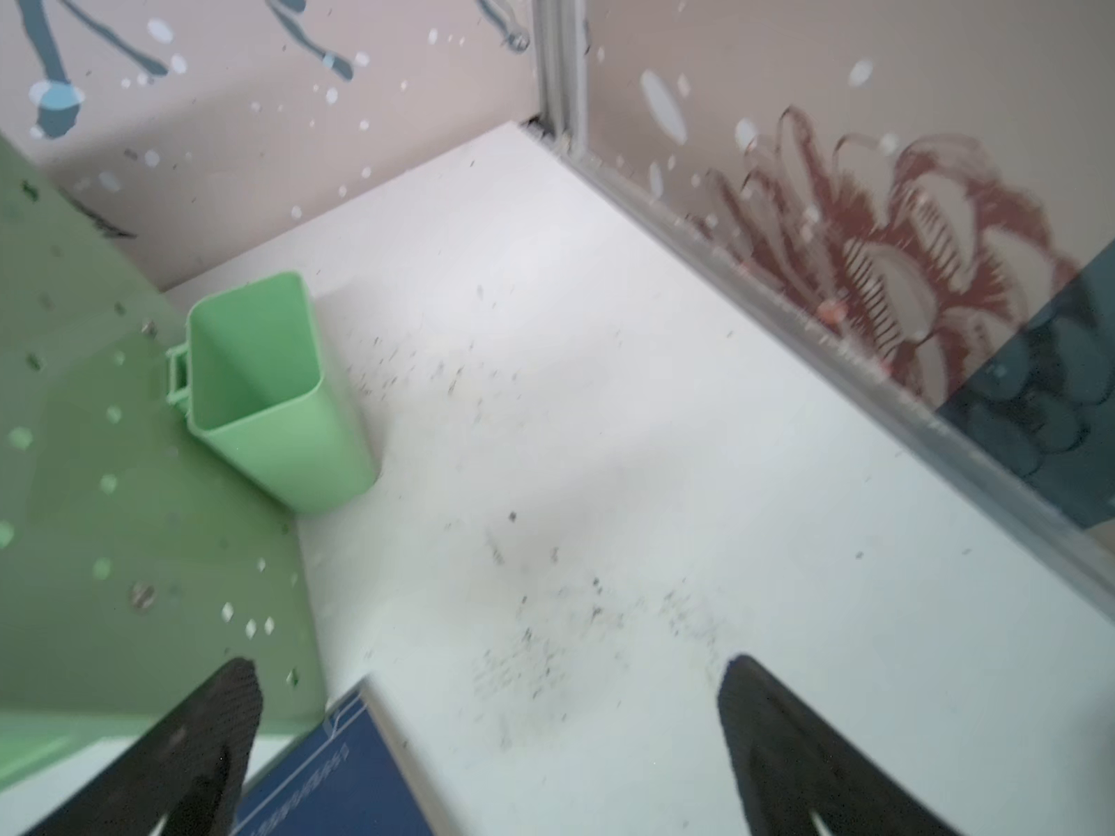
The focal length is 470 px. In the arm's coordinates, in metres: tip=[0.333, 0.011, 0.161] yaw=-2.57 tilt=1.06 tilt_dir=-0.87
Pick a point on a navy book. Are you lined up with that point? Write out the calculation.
Navy book: at (337, 788)
Spot straight below the gripper: (562, 719)
Error right in the picture ≈ -0.102 m
Error up in the picture ≈ -0.025 m
Picture right, in the arm's axes = (cos(yaw), sin(yaw)) = (cos(-2.57), sin(-2.57)) = (-0.841, -0.541)
Picture up, in the arm's axes = (-sin(yaw), cos(yaw)) = (0.541, -0.841)
Move = error right × picture right + error up × picture up = -0.102 × (-0.841, -0.541) + (-0.025) × (0.541, -0.841) = (0.072, 0.076) m
New position = tip + move = (0.333, 0.011) + (0.072, 0.076) = (0.405, 0.087) m
Length of the move = √(0.072² + 0.076²) = 0.105 m
Lined up (within 0.02 m)? 0.105 ≥ 0.02, so no
